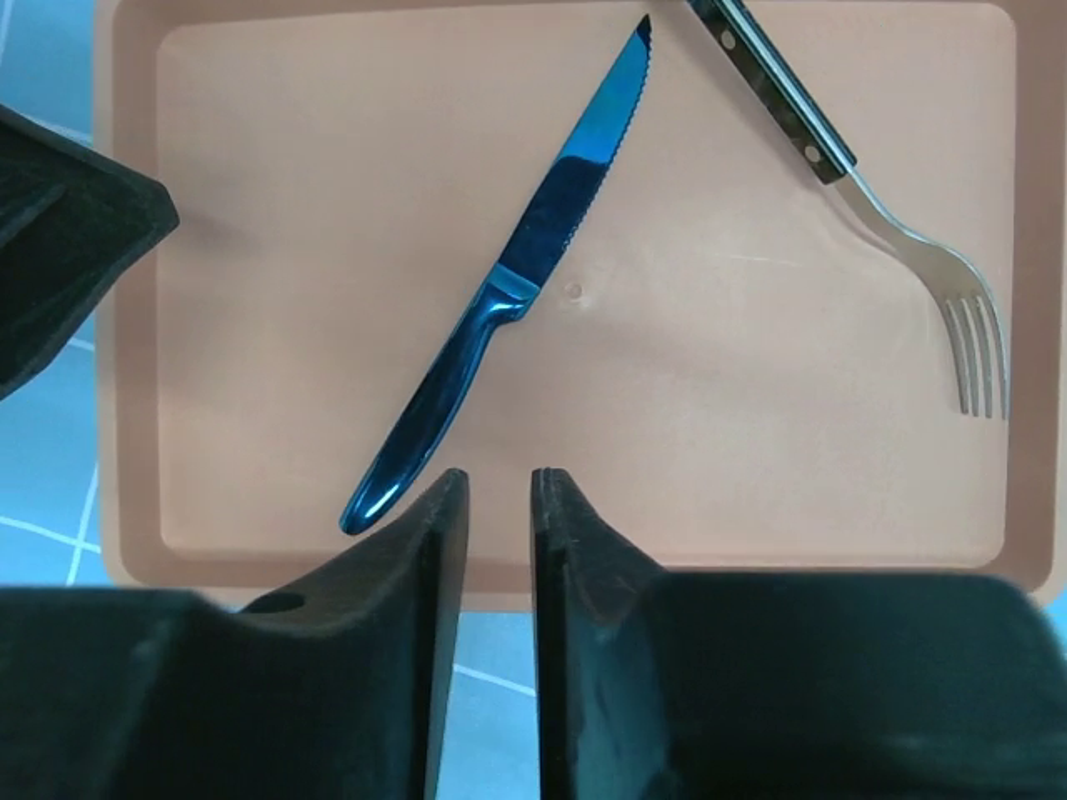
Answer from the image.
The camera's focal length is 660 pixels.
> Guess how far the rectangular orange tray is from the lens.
24.1 cm
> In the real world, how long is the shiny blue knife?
20.5 cm
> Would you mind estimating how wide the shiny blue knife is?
1.8 cm
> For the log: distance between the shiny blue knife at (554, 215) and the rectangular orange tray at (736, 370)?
8.7 cm
